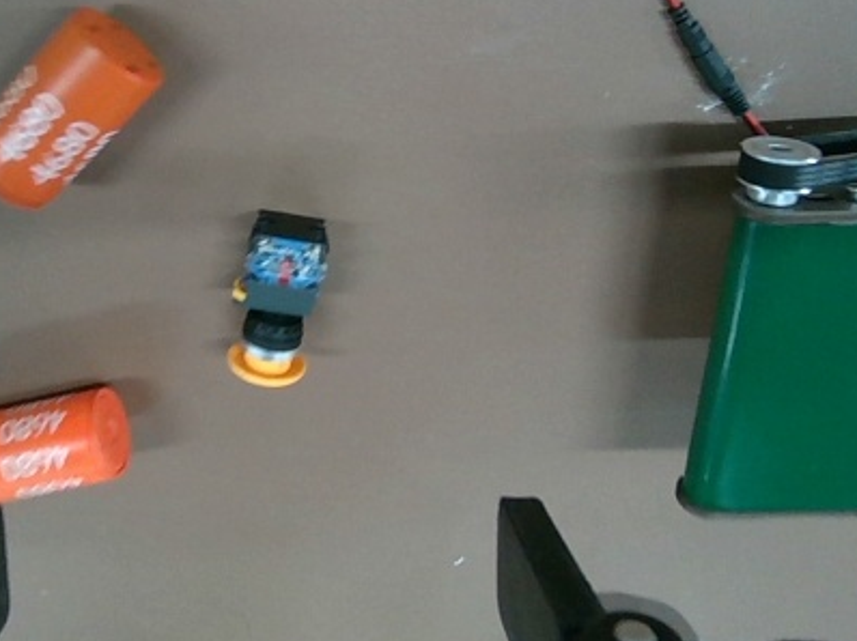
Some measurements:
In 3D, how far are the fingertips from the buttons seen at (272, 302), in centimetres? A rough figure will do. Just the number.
22

